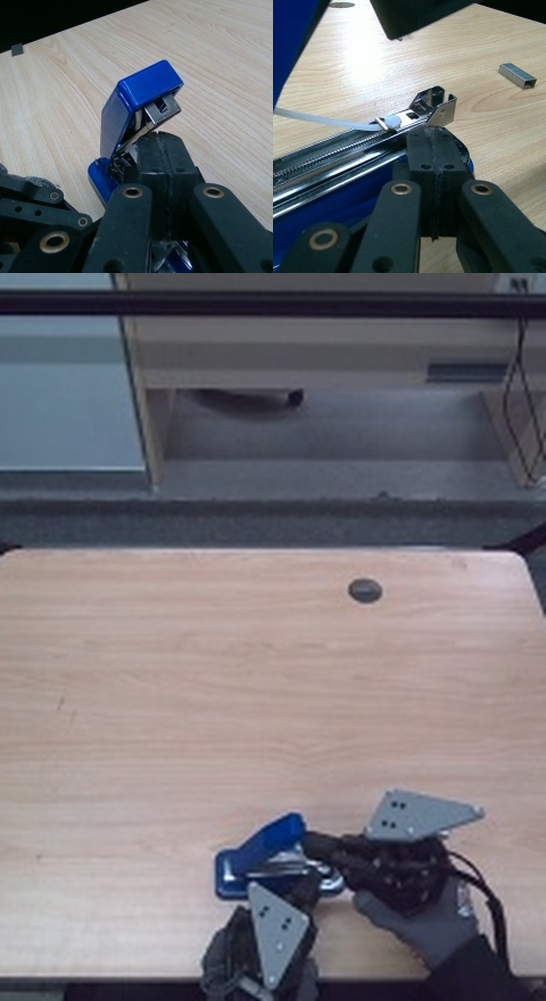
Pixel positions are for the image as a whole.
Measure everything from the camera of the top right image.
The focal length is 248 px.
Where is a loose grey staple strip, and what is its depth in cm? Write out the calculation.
Location: (518, 74)
Opposite edges: (499, 65), (533, 85)
Size in the image = sqrt((533 - 499)^2 + (85 - 65)^2) = 39 px
Physical size ≈ 3.7 cm
Distance from the camera = focal length * physical size / size in the image = 248 * 3.7 / 39 = 23.5 cm
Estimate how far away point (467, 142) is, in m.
0.155
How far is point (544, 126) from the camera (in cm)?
17.0
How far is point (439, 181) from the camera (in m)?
0.074
